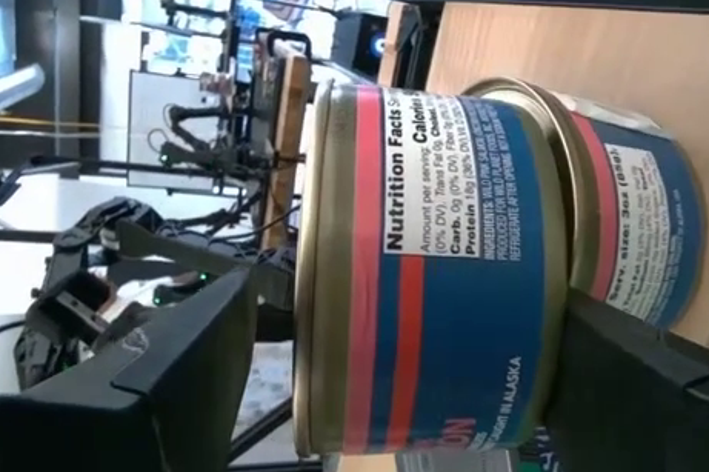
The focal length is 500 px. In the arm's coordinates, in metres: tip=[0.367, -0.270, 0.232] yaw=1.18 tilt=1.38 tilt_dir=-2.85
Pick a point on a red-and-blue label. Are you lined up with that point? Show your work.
Red-and-blue label: pixel (425, 255)
Where the gripper would land if it went straight down: (673, 321)
Offset right in the image: about 0.026 m (measured parallel to the ground, though from here the point appears left of the landing spot)
Offset up in the image: about -0.003 m
Image right, in the arm's axes = (cos(yaw), sin(yaw)) = (cos(1.18), sin(1.18)) = (0.381, 0.925)
Image up, in the arm's axes = (-sin(yaw), cos(yaw)) = (-0.925, 0.381)
Move = offset right * image right + offset up * image up = 0.026 * (0.381, 0.925) + (-0.003) * (-0.925, 0.381) = (0.013, 0.023) m
New position = tip + move = (0.367, -0.270) + (0.013, 0.023) = (0.380, -0.247) m
Distance to move = sqrt(0.013^2 + 0.023^2) = 0.026 m
Lined up (within 0.02 m)? 0.026 >= 0.02, so no
